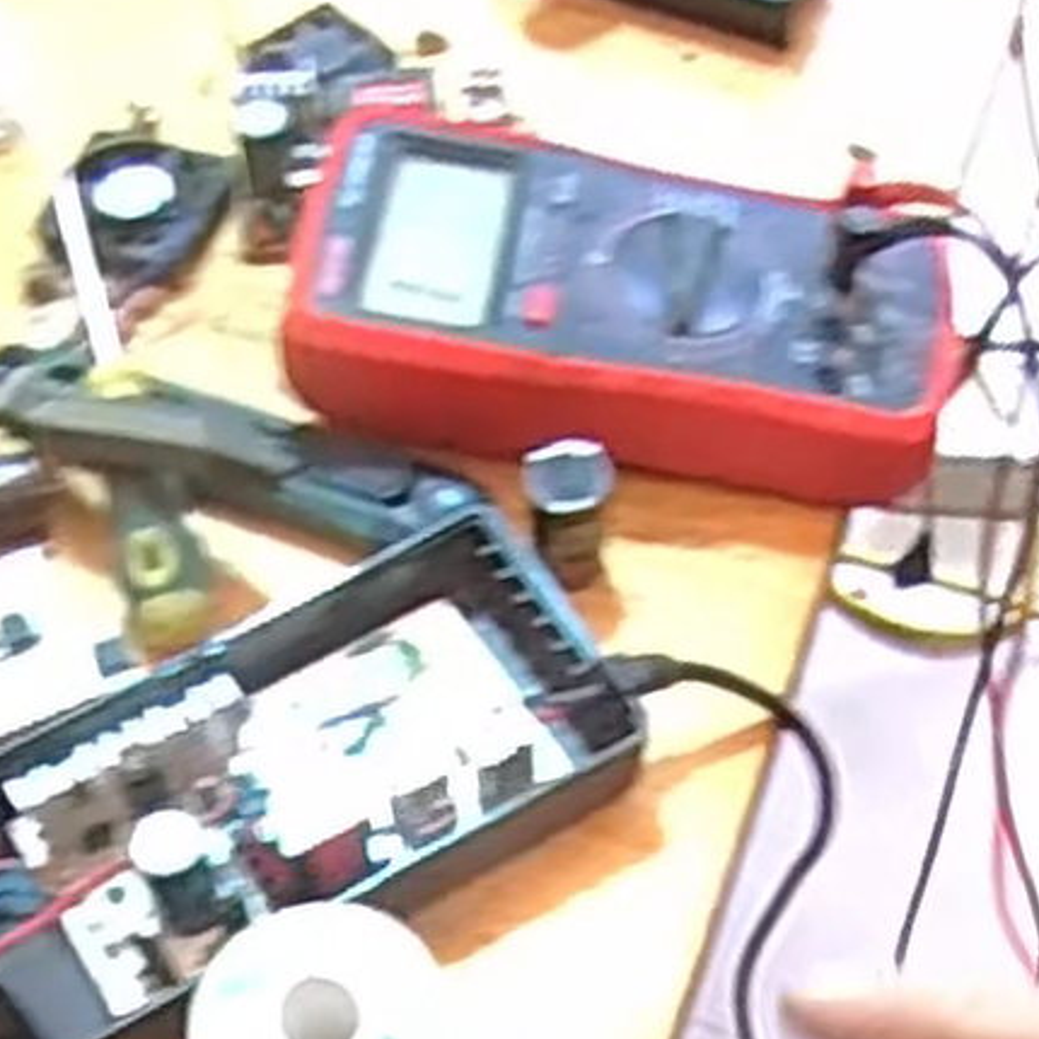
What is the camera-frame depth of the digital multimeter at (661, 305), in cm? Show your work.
Opposite edges: (292, 256), (959, 376)
True size across the view ≈ 19.1 cm
Apparent size = √((959 − 292)² + (376 − 256)²) = 678 px
Focal length ≈ 1890 px
Depth = focal length × true size ÷ apparent size = 1890 × 19.1 ÷ 678 = 53.2 cm
